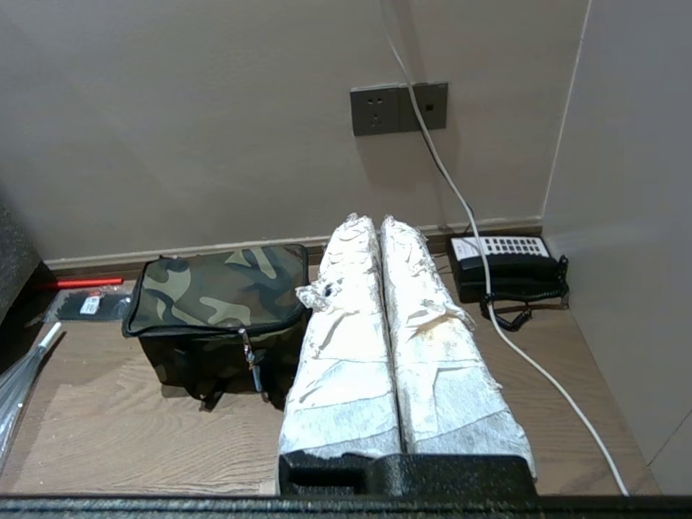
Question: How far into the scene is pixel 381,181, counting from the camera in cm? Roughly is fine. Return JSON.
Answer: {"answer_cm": 96}

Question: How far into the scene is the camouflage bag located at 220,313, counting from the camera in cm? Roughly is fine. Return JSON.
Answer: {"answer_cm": 78}

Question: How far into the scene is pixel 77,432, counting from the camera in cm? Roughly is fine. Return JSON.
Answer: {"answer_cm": 83}

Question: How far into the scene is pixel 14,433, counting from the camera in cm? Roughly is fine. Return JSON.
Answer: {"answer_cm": 83}

